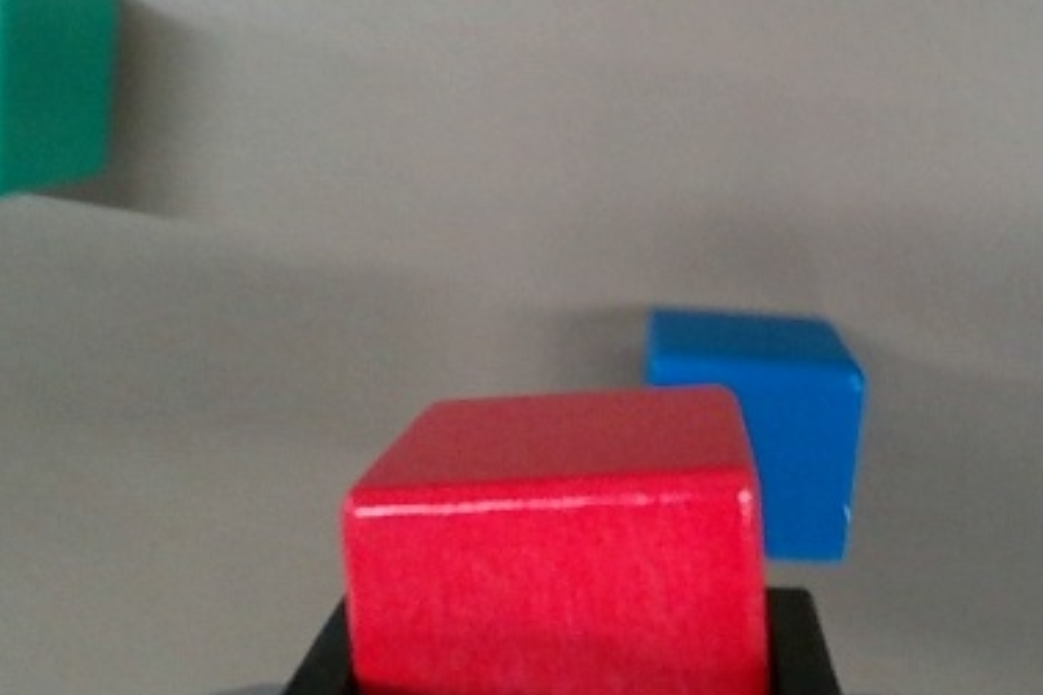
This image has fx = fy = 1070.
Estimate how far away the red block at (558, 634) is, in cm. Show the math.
Actual size ≈ 5.0 cm
Opposite edges: (352, 644), (766, 625)
Size in pixels = √((766 − 352)² + (644 − 625)²) = 414 px
Depth = focal length × actual size ÷ size in pixels = 1070 × 5.0 ÷ 414 = 12.9 cm
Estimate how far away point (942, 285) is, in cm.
29.1
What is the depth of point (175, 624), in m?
0.310
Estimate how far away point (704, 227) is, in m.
0.287
